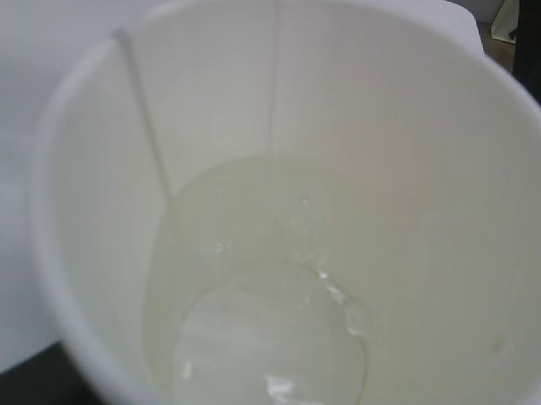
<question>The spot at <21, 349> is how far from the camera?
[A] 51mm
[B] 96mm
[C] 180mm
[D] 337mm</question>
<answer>C</answer>
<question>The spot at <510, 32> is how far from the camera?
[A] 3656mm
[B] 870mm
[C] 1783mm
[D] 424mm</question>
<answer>C</answer>
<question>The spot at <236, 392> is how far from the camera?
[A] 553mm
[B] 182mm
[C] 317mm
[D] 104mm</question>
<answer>B</answer>
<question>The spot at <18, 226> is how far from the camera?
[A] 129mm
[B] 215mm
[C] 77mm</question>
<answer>B</answer>
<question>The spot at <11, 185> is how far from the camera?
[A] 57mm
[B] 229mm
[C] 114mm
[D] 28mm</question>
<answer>B</answer>
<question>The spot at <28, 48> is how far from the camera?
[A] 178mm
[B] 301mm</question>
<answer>B</answer>
